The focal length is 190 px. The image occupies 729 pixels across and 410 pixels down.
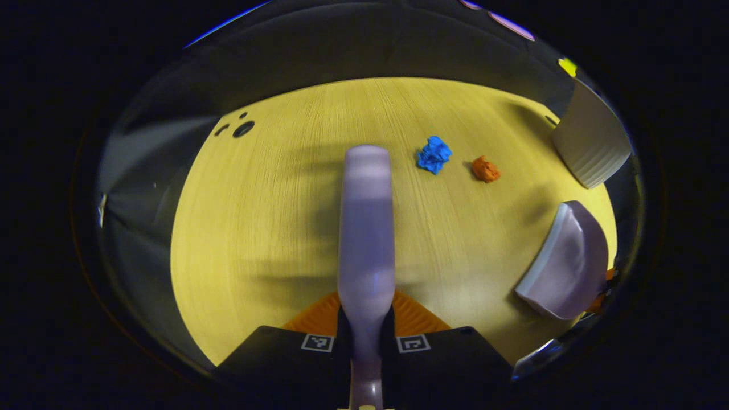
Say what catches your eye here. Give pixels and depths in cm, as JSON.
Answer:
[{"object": "orange paper scrap", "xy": [485, 169], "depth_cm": 18.8}, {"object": "broom", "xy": [365, 228], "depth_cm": 11.5}, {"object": "blue paper scrap", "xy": [433, 154], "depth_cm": 19.6}, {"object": "yellow desktop", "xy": [267, 228], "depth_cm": 19.1}]

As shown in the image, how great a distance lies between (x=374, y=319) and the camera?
0.094m

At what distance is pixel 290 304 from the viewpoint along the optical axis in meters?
0.157

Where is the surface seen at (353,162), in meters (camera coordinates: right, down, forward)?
(-0.008, -0.040, 0.134)

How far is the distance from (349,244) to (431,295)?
0.377 feet

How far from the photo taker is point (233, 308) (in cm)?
15.2

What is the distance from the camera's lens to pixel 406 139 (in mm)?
229

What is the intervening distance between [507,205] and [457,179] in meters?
0.082

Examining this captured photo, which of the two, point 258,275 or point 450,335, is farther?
point 258,275

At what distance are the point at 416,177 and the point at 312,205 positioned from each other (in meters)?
0.125

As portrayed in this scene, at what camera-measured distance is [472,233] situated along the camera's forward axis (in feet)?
0.573

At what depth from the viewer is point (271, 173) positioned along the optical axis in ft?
0.723

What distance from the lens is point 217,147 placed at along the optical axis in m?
0.265

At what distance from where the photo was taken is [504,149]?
0.725 feet

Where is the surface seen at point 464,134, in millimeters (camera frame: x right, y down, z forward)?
(157, -133, 233)

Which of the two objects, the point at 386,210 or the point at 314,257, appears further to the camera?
the point at 314,257

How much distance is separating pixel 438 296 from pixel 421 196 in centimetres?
12.5

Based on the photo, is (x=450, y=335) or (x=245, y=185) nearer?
(x=450, y=335)
